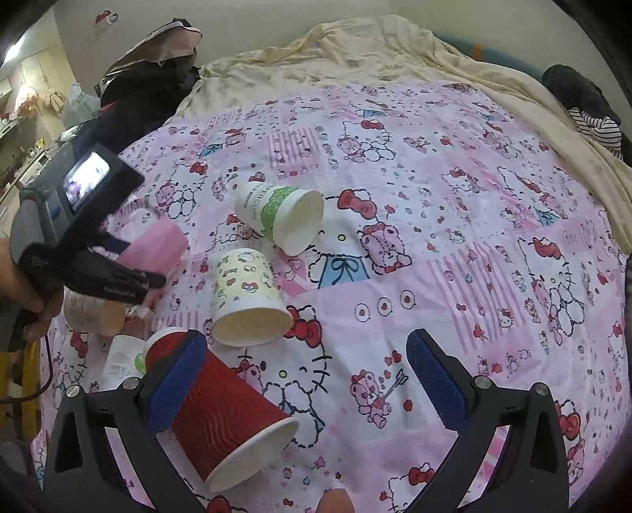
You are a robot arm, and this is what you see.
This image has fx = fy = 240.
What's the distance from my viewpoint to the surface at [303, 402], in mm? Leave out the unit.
183

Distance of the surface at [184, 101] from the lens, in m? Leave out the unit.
0.69

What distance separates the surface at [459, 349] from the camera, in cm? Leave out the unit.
17

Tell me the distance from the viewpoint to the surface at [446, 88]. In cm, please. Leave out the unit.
51

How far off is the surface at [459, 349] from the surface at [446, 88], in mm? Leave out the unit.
755

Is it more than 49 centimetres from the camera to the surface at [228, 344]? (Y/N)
N

